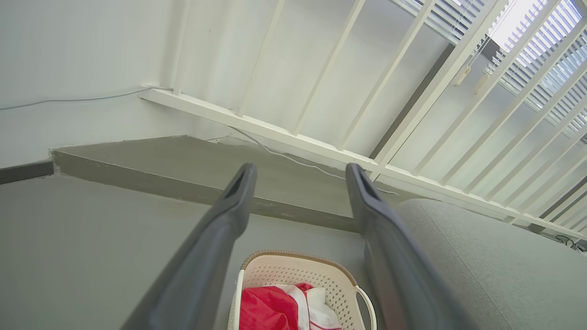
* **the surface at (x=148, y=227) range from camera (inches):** 22.5
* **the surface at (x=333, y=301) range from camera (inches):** 21.6
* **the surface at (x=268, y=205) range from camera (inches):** 29.5
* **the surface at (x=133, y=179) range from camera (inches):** 24.4
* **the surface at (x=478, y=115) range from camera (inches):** 37.8
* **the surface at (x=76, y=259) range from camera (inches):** 17.5
